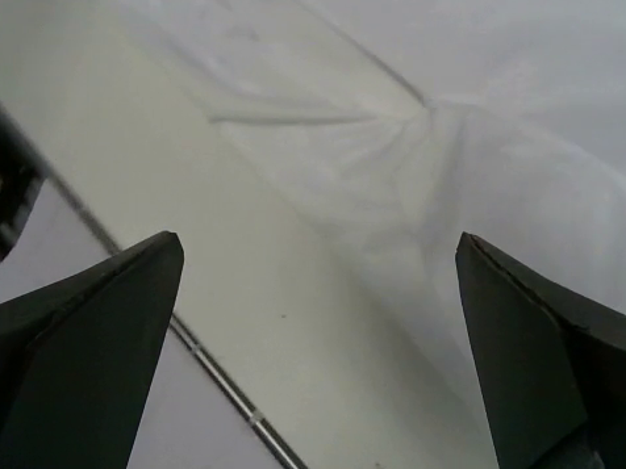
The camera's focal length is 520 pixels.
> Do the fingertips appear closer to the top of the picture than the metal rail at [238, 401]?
yes
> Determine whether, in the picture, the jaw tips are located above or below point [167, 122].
below
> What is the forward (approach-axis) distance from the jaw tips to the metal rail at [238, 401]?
about 2.8 cm
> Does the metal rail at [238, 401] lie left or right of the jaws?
left
